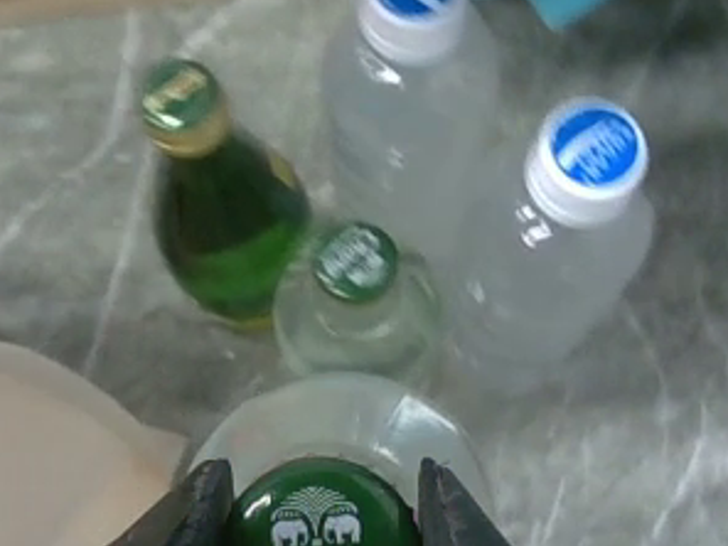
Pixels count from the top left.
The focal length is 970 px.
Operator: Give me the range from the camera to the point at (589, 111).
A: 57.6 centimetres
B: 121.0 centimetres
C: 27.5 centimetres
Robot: C
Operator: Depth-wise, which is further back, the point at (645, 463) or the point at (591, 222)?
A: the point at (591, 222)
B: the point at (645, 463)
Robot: B
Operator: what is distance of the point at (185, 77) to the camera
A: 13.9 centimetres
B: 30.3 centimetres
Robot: B
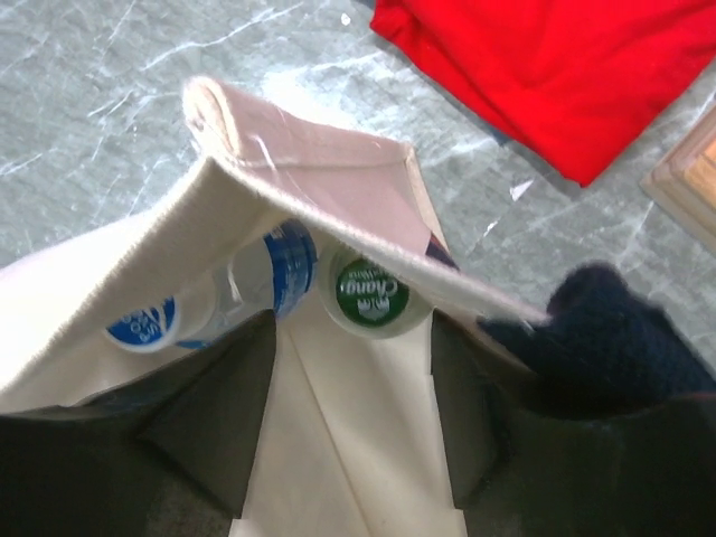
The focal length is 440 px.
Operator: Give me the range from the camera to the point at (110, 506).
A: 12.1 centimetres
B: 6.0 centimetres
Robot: B
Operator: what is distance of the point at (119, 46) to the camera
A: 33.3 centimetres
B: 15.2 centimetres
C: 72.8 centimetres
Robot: A
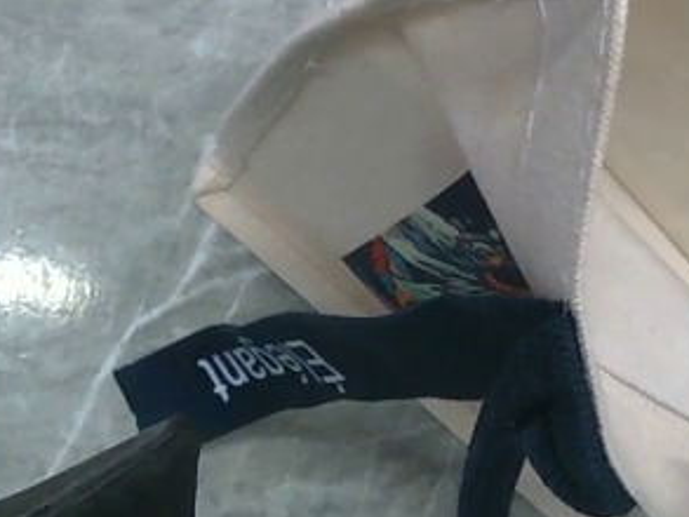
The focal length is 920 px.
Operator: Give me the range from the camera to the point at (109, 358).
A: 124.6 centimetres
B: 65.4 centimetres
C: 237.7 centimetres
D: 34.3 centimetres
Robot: D
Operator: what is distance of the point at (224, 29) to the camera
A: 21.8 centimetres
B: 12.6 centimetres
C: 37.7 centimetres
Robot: C
